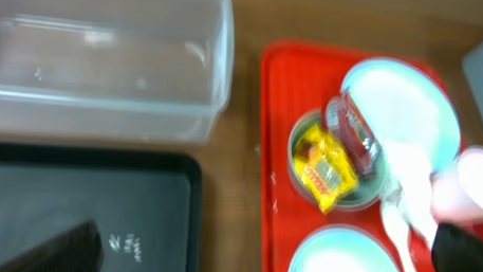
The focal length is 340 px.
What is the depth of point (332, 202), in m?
0.348
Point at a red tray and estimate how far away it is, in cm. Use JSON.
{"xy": [305, 68], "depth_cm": 51.8}
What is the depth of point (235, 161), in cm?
41.5
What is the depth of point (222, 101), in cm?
33.0
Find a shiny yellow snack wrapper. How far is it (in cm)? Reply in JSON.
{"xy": [324, 169], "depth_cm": 36.5}
